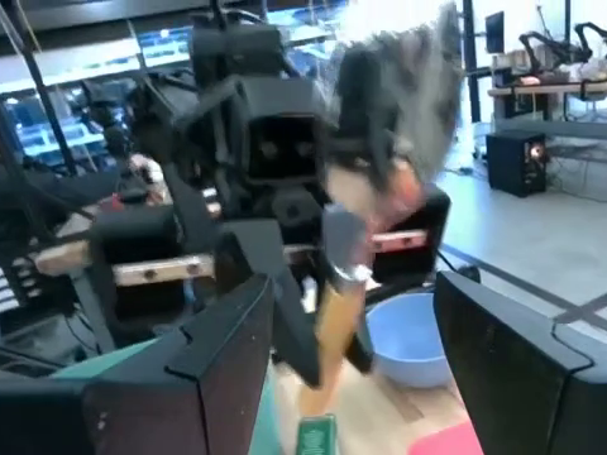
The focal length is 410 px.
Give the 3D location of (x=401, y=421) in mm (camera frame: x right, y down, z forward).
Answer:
(116, 229, 481)

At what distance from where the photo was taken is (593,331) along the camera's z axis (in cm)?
170.8

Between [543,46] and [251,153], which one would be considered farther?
[543,46]

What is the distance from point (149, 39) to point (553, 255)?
3.682 metres

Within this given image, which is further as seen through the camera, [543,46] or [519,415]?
[543,46]

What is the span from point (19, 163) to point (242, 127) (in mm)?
1579

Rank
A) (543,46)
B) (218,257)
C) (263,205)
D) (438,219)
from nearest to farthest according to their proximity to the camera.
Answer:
(218,257), (263,205), (438,219), (543,46)

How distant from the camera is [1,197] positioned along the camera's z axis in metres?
1.540

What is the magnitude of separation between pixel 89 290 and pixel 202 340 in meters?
1.646

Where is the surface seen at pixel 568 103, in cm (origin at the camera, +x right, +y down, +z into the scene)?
(225.2, -105.9, 335.8)

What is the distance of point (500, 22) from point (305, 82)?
426.8cm

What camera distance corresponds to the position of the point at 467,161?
4171mm

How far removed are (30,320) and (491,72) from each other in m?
3.969

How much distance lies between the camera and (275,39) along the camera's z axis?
0.242 metres

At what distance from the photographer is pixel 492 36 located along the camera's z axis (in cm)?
371.6

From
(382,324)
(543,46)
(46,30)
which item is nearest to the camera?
(382,324)

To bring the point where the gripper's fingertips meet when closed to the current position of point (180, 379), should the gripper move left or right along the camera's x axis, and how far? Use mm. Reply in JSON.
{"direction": "left", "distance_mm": 33}

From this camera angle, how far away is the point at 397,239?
231mm

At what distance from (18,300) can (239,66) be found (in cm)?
169.2

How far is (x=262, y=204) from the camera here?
0.215m

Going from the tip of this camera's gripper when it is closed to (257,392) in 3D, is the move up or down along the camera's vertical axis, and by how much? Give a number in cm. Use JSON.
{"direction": "down", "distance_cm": 1.8}

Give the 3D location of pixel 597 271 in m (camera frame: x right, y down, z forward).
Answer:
(1.575, 0.234, 2.114)

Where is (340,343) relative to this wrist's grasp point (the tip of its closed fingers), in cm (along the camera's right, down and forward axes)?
(-0.2, 2.3, 3.8)

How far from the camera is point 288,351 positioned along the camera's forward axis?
15.8 cm

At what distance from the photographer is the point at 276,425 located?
17.88 inches

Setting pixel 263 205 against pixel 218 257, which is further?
pixel 263 205

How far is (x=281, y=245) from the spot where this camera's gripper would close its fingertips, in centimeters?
8.3
